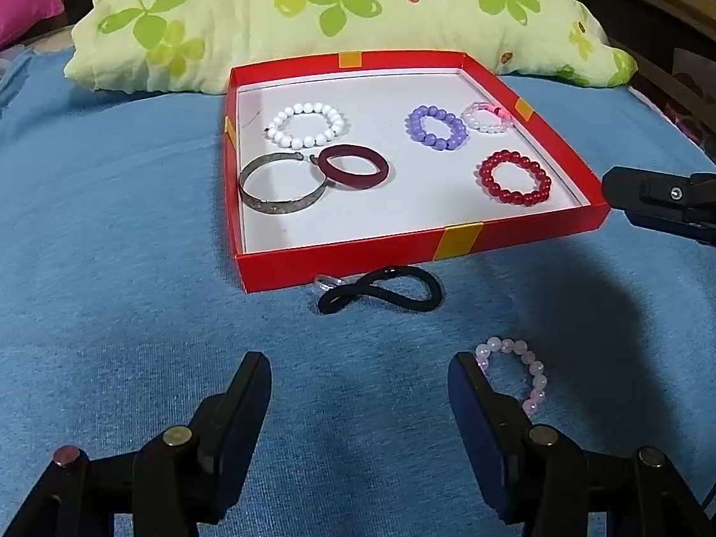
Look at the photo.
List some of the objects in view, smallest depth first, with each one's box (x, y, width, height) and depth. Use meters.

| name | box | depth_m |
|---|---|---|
| white bead bracelet | [474, 336, 73, 80] | 0.193 |
| black cord bracelet | [317, 266, 126, 48] | 0.210 |
| silver metal bangle | [238, 151, 91, 63] | 0.252 |
| red shallow box | [224, 51, 385, 241] | 0.264 |
| dark red bangle | [310, 144, 79, 46] | 0.273 |
| dark red bangle | [479, 150, 72, 56] | 0.273 |
| white bead bracelet | [266, 102, 79, 48] | 0.307 |
| purple bead bracelet | [407, 105, 60, 46] | 0.310 |

